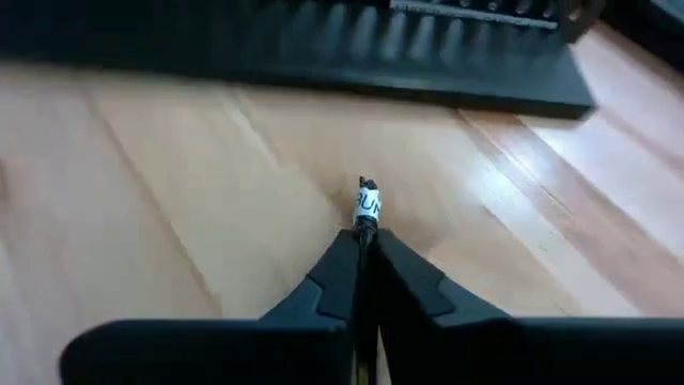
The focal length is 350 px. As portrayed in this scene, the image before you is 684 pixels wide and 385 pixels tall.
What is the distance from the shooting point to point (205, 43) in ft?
0.41

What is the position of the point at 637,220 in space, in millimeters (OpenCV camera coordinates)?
(110, 10, 127)

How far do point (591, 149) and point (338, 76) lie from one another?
10.6 cm

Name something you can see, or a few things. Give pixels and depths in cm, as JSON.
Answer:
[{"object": "white printed label", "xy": [367, 201], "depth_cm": 10.5}]

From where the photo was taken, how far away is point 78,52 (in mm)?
115

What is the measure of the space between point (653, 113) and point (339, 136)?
145mm

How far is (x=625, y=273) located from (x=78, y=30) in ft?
0.67

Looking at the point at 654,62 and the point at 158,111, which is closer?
the point at 158,111

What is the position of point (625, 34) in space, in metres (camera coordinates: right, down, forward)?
(0.147, -0.081, 0.177)

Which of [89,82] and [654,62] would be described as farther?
[654,62]

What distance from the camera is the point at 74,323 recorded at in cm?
8.6

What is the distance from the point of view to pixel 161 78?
0.12 meters

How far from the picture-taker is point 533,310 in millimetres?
106

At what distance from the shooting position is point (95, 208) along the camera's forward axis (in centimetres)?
9.8

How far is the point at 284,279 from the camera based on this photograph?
0.10 meters

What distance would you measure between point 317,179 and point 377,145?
0.084ft

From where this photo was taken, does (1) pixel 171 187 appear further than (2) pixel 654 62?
No

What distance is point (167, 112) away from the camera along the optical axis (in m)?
0.12
